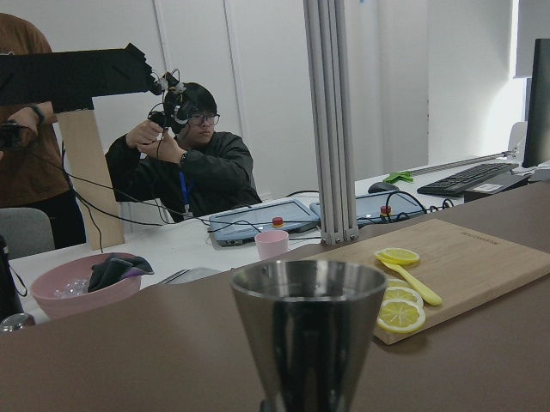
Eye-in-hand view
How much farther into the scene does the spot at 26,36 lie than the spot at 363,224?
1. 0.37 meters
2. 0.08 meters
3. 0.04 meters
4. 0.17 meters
1. 0.37 meters

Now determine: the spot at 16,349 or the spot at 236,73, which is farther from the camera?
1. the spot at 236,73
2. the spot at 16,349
1. the spot at 236,73

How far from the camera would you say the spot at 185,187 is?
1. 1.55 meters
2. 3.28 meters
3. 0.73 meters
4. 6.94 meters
1. 1.55 meters

